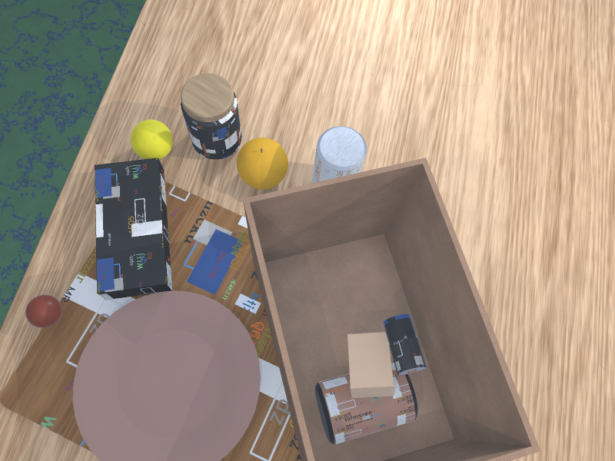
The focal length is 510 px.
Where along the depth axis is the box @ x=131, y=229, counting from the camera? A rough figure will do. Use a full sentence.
The distance from the camera to the box @ x=131, y=229 is 70 centimeters.
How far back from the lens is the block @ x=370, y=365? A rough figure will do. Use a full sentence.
Measured from the camera, the block @ x=370, y=365 is 58 centimeters away.
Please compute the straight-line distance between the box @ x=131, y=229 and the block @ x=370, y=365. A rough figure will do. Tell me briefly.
Straight-line distance, the box @ x=131, y=229 to the block @ x=370, y=365: 36 centimeters.
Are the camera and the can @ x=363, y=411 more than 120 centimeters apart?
no
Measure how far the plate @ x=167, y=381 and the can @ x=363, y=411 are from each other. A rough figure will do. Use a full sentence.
The real-world distance between the plate @ x=167, y=381 and the can @ x=363, y=411 is approximately 26 centimeters.
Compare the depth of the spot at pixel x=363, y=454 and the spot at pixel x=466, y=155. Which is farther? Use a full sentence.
Depth comparison of the spot at pixel x=363, y=454 and the spot at pixel x=466, y=155: the farther is the spot at pixel x=466, y=155.
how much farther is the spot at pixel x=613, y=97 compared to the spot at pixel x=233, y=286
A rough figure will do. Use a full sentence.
Measured from the camera, the spot at pixel x=613, y=97 sits behind the spot at pixel x=233, y=286 by 15 centimeters.
